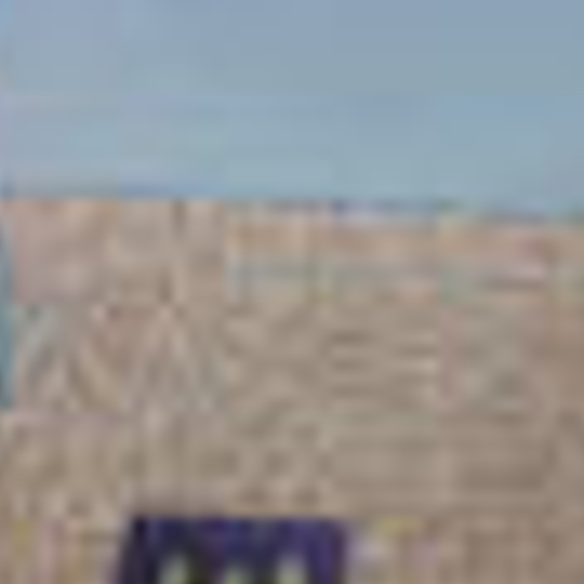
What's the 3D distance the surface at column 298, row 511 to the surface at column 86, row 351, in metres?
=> Between the surface at column 298, row 511 and the surface at column 86, row 351, the distance is 0.072 m.
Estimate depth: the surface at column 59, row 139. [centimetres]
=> From the lens, the surface at column 59, row 139 is about 38.8 cm away.
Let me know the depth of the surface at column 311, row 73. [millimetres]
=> Looking through the camera, the surface at column 311, row 73 is about 374 mm away.
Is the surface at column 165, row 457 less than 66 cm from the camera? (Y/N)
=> Y
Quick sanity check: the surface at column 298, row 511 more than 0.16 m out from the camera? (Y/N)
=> Y
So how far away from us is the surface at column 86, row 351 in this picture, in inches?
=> The depth of the surface at column 86, row 351 is 13.6 in.
